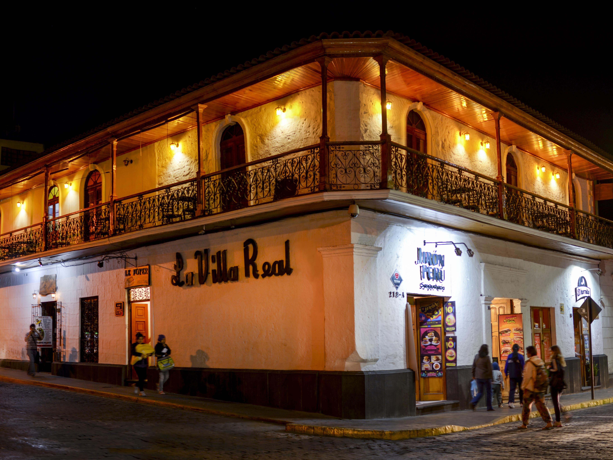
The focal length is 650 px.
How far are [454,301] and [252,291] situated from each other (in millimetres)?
4801

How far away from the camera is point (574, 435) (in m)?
11.1

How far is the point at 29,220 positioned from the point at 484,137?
16.0 metres

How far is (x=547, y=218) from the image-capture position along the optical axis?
1859 cm

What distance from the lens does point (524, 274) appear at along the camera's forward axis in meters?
18.5

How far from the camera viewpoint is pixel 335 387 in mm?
12715

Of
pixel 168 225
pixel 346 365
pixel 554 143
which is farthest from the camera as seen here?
pixel 554 143

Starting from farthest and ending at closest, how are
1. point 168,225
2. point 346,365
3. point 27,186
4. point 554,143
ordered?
point 27,186 > point 554,143 > point 168,225 > point 346,365

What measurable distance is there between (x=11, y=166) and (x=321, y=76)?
14078 millimetres

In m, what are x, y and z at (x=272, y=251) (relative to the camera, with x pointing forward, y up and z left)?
(14.25, -0.48, 0.73)

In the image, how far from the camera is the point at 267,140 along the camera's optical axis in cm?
1521

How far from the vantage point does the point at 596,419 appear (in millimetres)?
13670

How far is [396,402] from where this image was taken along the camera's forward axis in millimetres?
13120

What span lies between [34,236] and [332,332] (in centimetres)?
1247

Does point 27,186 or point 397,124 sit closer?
point 397,124

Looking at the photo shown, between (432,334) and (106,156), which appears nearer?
(432,334)

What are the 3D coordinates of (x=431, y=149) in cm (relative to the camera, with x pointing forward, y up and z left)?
(1584, 196, -303)

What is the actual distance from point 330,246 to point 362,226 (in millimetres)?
740

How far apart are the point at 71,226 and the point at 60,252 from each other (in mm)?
1284

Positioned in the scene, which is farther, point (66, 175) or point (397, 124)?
point (66, 175)

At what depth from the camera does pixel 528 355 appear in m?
12.3

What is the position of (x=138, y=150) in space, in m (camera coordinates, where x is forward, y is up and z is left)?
(18.79, 2.32, 4.88)

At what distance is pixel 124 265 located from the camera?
18.1 m
